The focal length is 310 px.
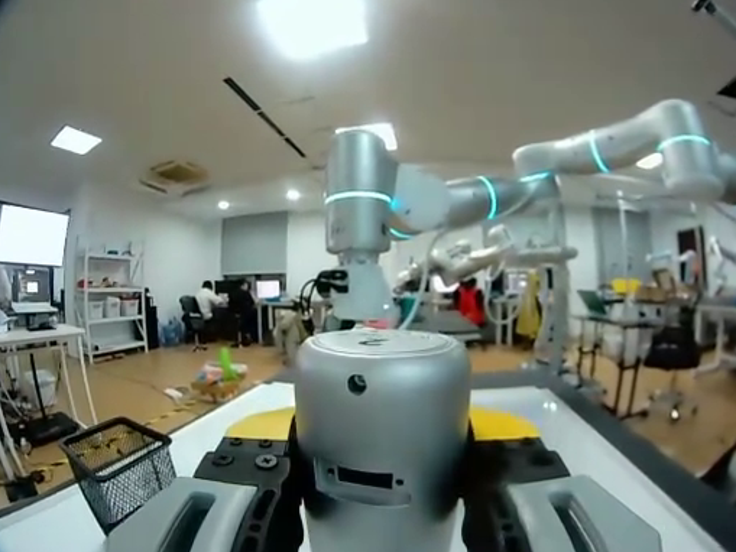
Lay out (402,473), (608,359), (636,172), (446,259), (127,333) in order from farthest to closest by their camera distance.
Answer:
1. (127,333)
2. (636,172)
3. (608,359)
4. (446,259)
5. (402,473)

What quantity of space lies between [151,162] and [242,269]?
2648mm

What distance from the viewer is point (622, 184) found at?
3.273 metres

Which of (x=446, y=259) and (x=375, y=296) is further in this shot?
(x=446, y=259)

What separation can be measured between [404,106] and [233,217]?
4.009 metres

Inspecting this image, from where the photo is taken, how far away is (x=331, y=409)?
7.0 centimetres

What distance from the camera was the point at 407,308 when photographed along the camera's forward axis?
6.024 feet

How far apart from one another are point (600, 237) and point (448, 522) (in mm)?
5558

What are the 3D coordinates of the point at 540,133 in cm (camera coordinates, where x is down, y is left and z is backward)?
(-160.1, -188.4, -274.9)

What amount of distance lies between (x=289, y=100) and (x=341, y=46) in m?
0.821

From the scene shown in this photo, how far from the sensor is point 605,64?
140.1 cm

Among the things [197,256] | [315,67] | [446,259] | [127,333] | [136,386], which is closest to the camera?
[446,259]

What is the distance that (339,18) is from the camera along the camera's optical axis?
4.461 feet

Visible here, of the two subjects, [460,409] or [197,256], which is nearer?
[460,409]

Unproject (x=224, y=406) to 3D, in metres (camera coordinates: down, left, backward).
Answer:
(0.230, 0.258, -0.468)

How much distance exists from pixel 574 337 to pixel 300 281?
436.0 centimetres

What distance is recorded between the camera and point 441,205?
503mm

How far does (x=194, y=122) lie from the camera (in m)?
2.449

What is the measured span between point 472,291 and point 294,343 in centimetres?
256.8

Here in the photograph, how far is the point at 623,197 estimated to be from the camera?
348.2cm

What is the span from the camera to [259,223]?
5.266 meters

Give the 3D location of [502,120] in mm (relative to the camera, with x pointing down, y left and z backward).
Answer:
(-1610, -1355, -2638)

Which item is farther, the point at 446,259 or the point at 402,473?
the point at 446,259
